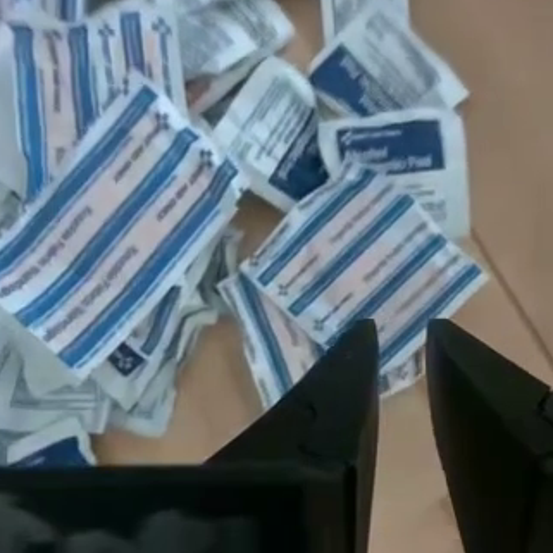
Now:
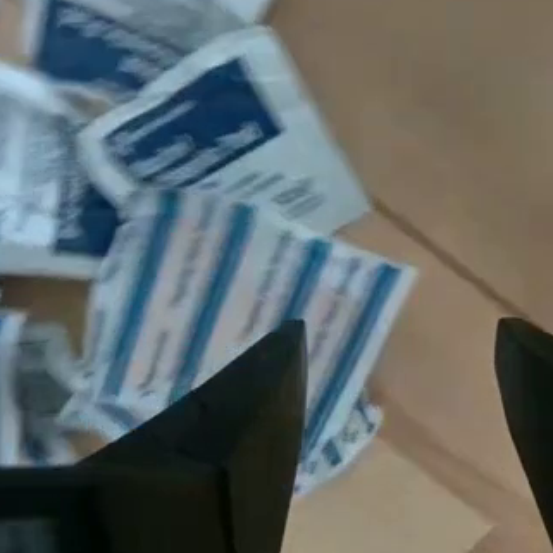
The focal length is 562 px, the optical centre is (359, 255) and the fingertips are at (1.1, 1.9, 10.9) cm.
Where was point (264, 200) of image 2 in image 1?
[417, 201]
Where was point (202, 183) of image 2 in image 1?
[385, 177]
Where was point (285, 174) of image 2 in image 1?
[434, 192]
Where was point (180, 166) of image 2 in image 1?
[375, 163]
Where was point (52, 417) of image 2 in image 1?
[222, 280]
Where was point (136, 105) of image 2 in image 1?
[366, 121]
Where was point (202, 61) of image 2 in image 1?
[415, 114]
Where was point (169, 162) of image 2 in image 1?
[369, 159]
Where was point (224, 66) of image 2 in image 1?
[430, 121]
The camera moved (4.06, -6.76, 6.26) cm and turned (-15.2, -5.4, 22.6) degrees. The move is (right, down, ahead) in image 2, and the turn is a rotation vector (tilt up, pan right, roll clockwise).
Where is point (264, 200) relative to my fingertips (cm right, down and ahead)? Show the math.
Match in image 1: (417, 201)
Lens distortion: small
Without the rotation = (417, 201) rotated by (15.2, 5.4, -22.6) degrees = (418, 14)
Disparity in y = 14 - 200 = -186 px
Pixels from centre = 14 - 255 = -241 px
Depth = (focal length * move down - pixels from centre * move ahead) / disparity = (562 * (-6.76) - (-241) * 6.26) / (-186) = (-3799.12 - (-1508.66)) / (-186) = -2290.46 / (-186) = 12.3 cm
Right of the camera = (x - centre x) * depth / focal length = (264 - 359) * 12.3 / 562 = -2.1 cm
Down from the camera = (y - centre y) * depth / focal length = (200 - 255) * 12.3 / 562 = -1.2 cm
From the fingertips = (right, down, depth) - fingertips = (-2.1, -1.2, 12.3) - (1.1, 1.9, 10.9) = (-3.2, -3.1, 1.4) cm
Between the fingers? no
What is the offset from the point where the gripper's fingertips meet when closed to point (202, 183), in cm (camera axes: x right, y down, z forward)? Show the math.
Match in image 1: (385, 177)
Lens distortion: small
Without the rotation = (385, 177) rotated by (15.2, 5.4, -22.6) degrees = (376, 3)
Disparity in y = 3 - 183 = -180 px
Pixels from centre = 3 - 255 = -252 px
Depth = (focal length * move down - pixels from centre * move ahead) / disparity = (562 * (-6.76) - (-252) * 6.26) / (-180) = (-3799.12 - (-1577.52)) / (-180) = -2221.6 / (-180) = 12.3 cm
Right of the camera = (x - centre x) * depth / focal length = (202 - 359) * 12.3 / 562 = -3.4 cm
Down from the camera = (y - centre y) * depth / focal length = (183 - 255) * 12.3 / 562 = -1.6 cm
From the fingertips = (right, down, depth) - fingertips = (-3.4, -1.6, 12.3) - (1.1, 1.9, 10.9) = (-4.5, -3.5, 1.4) cm
Between the fingers? no
